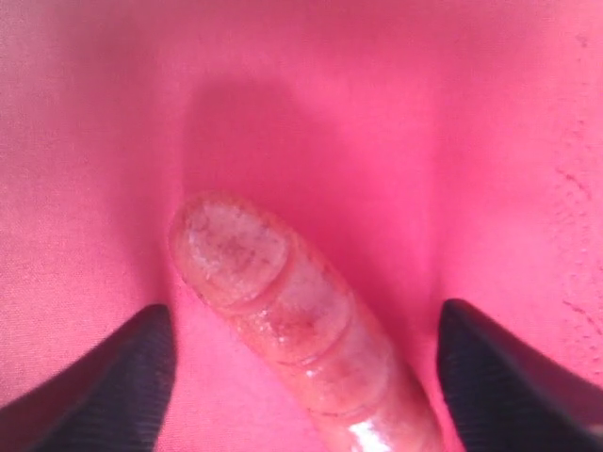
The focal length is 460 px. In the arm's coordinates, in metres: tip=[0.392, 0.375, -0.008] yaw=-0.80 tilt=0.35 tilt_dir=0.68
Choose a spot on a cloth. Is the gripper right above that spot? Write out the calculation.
Cloth: pixel (424, 136)
Spot straight below the gripper: (305, 337)
Offset right in the image ≈ 0.033 m
Offset up in the image ≈ 0.054 m
Image right, in the arm's axes = (cos(yaw), sin(yaw)) = (cos(-0.80), sin(-0.80)) = (0.697, -0.717)
Image up, in the arm's axes = (-sin(yaw), cos(yaw)) = (0.717, 0.697)
Move = offset right × image right + offset up × image up = 0.033 × (0.697, -0.717) + 0.054 × (0.717, 0.697) = (0.062, 0.014) m
Target = tip + move = (0.392, 0.375) + (0.062, 0.014) = (0.454, 0.389) m
Length of the move = √(0.062² + 0.014²) = 0.064 m
Lined up (within 0.02 m)? 0.064 ≥ 0.02, so no
